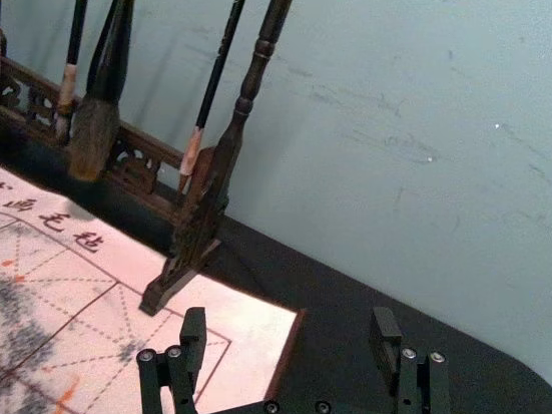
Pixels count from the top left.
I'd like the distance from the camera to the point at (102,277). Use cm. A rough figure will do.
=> 31 centimeters.
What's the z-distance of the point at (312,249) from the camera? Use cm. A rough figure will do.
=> It's 44 centimeters away.
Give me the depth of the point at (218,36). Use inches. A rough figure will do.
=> The depth is 15 inches.
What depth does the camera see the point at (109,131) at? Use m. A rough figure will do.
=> The point at (109,131) sits about 0.29 meters away.
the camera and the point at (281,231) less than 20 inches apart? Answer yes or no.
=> yes
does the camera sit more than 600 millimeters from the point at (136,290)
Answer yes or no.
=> no
